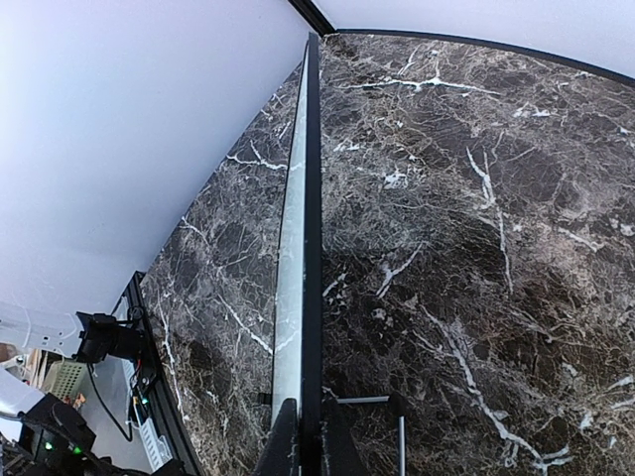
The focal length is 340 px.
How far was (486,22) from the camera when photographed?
363 millimetres

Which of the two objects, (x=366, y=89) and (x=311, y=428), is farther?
(x=366, y=89)

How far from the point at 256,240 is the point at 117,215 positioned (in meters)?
0.373

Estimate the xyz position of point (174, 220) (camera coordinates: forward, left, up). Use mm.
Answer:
(733, 306, 41)

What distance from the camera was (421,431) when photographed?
257mm

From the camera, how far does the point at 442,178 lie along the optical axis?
34.9 cm

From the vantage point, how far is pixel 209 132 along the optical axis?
68.4 centimetres

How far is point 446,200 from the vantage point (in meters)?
0.336

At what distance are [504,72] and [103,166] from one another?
71.0 cm

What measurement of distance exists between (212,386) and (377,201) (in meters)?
0.333

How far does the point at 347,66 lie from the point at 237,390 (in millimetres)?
545

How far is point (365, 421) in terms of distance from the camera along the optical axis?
0.291 metres

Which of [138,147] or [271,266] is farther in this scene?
[138,147]

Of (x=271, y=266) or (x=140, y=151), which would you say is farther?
(x=140, y=151)

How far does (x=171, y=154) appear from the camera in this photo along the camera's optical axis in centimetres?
66.1

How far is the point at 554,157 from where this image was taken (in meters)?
0.273

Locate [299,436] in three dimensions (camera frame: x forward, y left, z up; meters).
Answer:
(0.075, 0.002, -0.049)

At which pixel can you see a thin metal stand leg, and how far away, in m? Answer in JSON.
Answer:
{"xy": [402, 447], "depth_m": 0.258}
